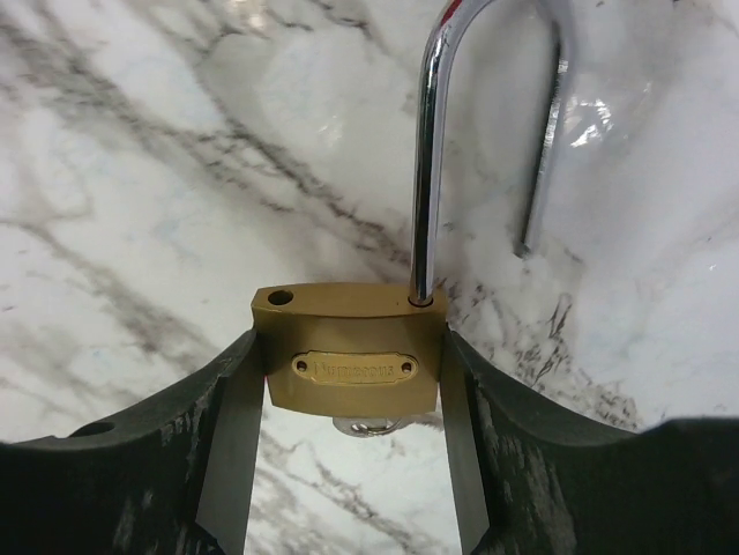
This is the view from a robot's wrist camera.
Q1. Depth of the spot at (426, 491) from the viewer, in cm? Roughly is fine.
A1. I'd say 24 cm.

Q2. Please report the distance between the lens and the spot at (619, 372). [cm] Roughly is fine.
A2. Roughly 17 cm from the viewpoint.

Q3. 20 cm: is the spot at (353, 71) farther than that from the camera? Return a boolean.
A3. False

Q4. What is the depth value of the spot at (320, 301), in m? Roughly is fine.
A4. Maybe 0.13 m.

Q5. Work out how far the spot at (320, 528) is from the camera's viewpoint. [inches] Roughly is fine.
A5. Estimated at 11 in.

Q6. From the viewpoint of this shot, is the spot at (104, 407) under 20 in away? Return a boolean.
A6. True

